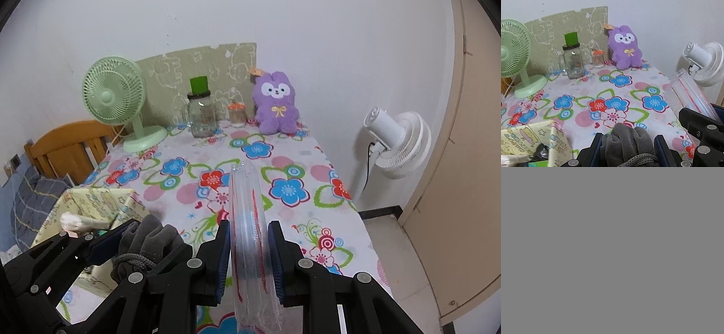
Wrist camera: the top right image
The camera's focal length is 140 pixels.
[request] Hey, which is nearer the camera, the yellow patterned box at (520,146) or the flowered tablecloth at (604,88)? Use a full sentence.
[reply] Between the yellow patterned box at (520,146) and the flowered tablecloth at (604,88), the one closer to the camera is the yellow patterned box.
[request] depth of the small jar at (598,58)
Give it in m. Use a full sentence.
[reply] From the look of it, the small jar at (598,58) is 0.591 m from the camera.
[request] Farther one, the purple plush bunny at (625,47) or the green lid at (571,39)? Use a full sentence.
[reply] Of the purple plush bunny at (625,47) and the green lid at (571,39), the one farther from the camera is the purple plush bunny.
[request] Give me the width of the purple plush bunny at (625,47), please. Give it in m. Use a full sentence.
[reply] The real-world width of the purple plush bunny at (625,47) is close to 0.132 m.
